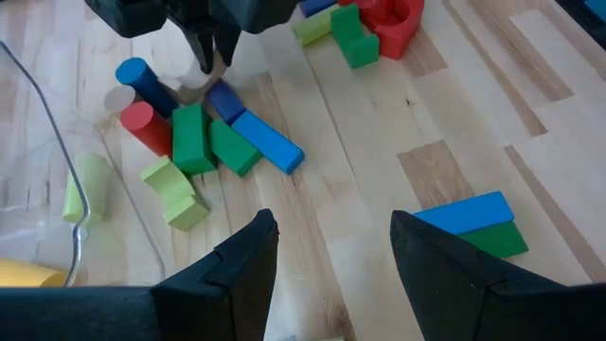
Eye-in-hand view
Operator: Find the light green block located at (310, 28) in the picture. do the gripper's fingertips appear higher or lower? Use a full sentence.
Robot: The gripper's fingertips are lower in the picture.
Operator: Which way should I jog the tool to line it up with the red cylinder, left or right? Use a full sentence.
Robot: From the hand's current position, the red cylinder is to the left.
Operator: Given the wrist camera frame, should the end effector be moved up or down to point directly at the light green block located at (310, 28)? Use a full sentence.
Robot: In image space, the end effector points at the light green block located at (310, 28) after moving up.
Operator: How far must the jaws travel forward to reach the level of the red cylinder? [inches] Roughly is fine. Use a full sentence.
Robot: Along the gripper's pointing direction, the red cylinder lies ahead of the fingertips by 6 inches.
